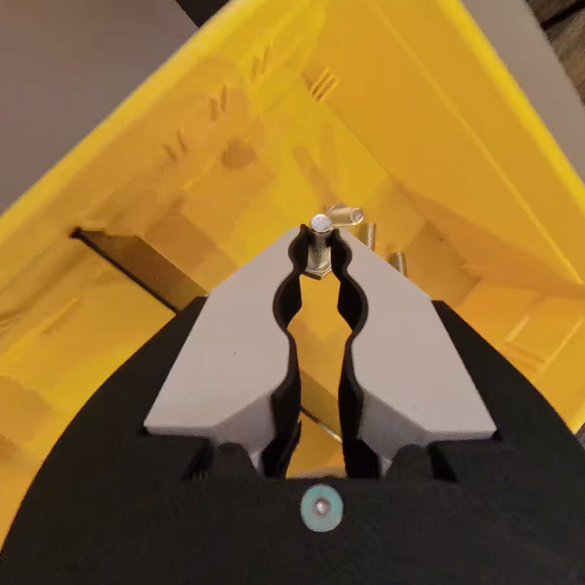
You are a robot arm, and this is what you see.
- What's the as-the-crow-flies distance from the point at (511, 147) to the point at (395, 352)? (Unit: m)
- 0.12m
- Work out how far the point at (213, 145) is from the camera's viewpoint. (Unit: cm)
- 17cm
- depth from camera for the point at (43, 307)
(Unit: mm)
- 168mm
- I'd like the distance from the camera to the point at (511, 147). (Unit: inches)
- 5in
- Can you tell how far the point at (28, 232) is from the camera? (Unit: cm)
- 10cm
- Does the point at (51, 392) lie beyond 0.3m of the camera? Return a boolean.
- false
